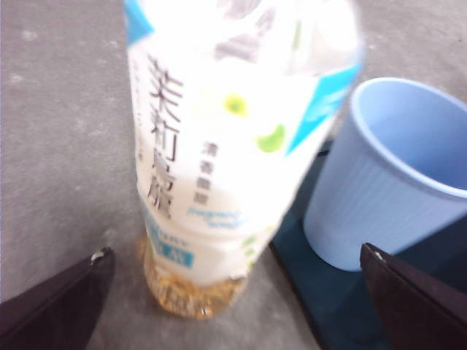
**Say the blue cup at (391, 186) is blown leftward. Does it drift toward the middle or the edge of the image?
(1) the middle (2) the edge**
(1) the middle

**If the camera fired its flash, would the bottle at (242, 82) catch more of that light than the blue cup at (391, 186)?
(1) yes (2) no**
(1) yes

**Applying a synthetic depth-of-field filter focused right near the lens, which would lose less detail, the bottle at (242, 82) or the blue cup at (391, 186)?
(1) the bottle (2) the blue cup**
(1) the bottle

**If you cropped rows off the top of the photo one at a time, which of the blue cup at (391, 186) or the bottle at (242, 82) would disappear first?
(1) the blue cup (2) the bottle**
(2) the bottle

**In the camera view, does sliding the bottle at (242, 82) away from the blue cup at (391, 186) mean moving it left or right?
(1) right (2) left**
(2) left

